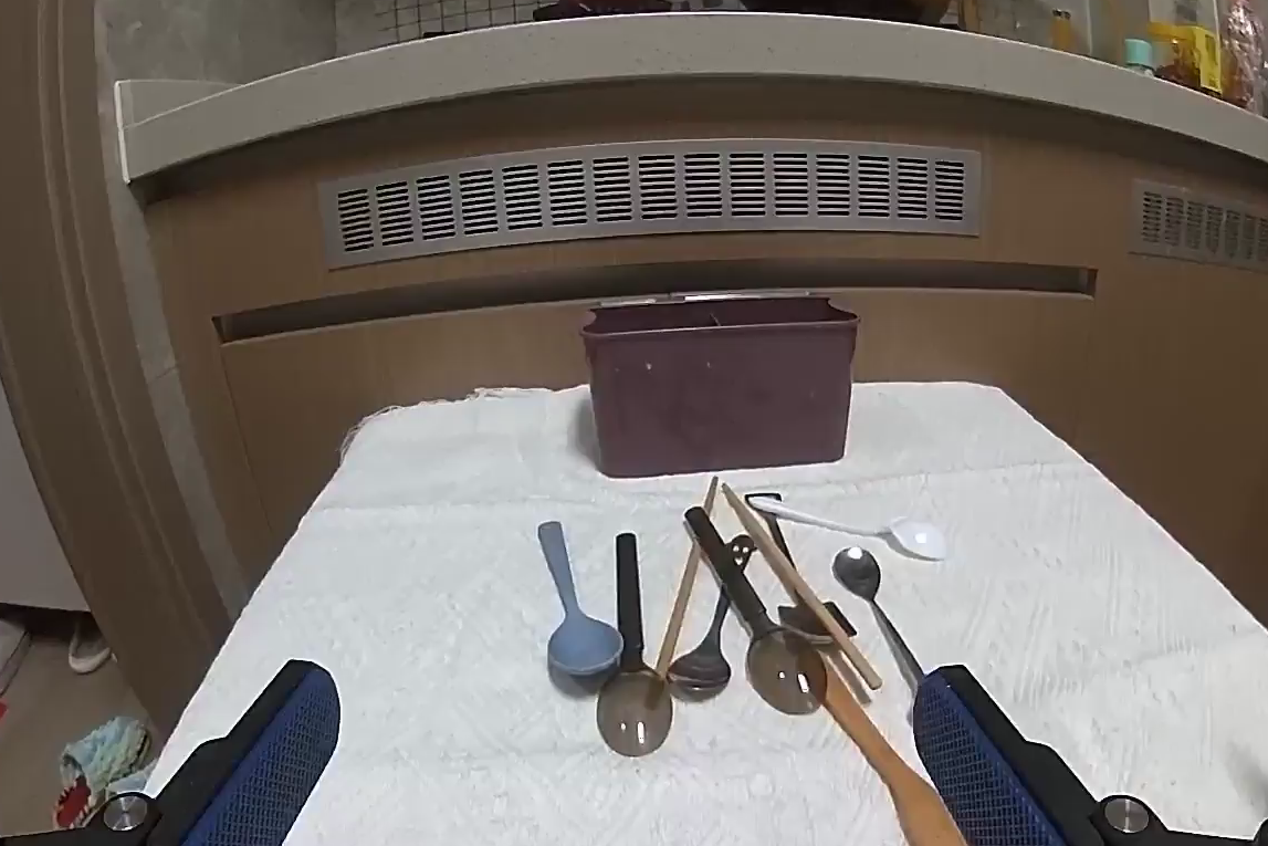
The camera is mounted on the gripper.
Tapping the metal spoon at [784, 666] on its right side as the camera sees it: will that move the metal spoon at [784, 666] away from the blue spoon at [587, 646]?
No
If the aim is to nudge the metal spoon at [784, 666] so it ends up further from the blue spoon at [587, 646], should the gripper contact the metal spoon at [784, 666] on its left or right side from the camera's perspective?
Left
